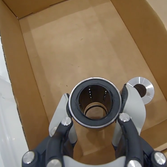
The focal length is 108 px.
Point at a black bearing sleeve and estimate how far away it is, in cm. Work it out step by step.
Location: (116, 101)
Edges: (84, 126), (105, 79)
Size in the image = √((105 − 84)² + (126 − 79)²) = 51 px
True size ≈ 5.2 cm
Distance = focal length × true size / size in the image = 108 × 5.2 / 51 = 11.0 cm
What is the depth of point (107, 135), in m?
0.177
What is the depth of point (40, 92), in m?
0.191
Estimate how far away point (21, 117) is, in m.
0.121
